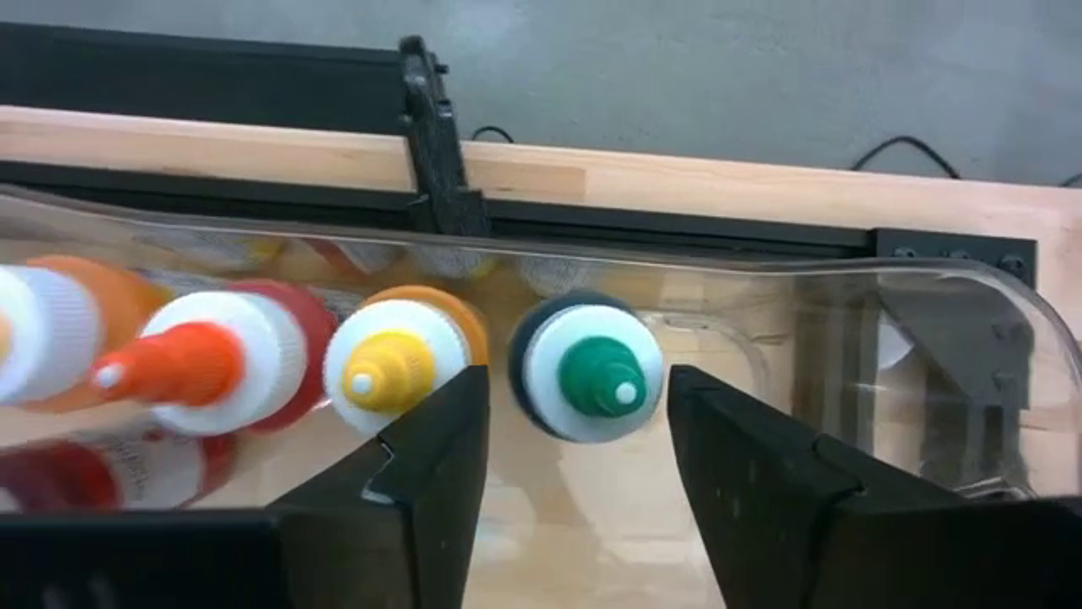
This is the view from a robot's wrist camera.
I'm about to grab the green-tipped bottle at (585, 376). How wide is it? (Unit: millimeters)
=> 15 mm
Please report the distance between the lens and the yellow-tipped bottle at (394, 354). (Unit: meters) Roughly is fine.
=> 0.10 m
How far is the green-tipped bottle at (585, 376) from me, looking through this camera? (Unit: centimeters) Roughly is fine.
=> 10 cm
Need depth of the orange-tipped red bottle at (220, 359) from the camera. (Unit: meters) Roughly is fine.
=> 0.09 m
